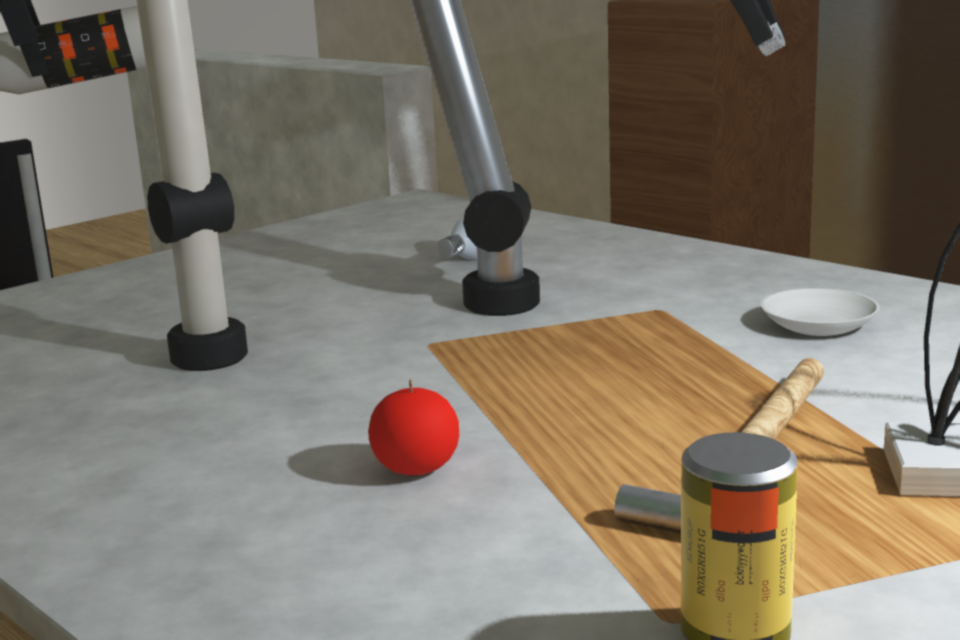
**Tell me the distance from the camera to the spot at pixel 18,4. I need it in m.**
1.377 meters

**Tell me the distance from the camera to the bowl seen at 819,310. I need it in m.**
1.310 meters

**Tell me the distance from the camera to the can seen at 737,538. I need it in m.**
0.690 meters

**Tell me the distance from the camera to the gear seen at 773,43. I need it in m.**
1.254 meters

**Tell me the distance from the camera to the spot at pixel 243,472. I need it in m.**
1.004 meters

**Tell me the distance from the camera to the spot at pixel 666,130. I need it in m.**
2.715 meters

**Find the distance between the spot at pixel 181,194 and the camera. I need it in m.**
1.191 meters

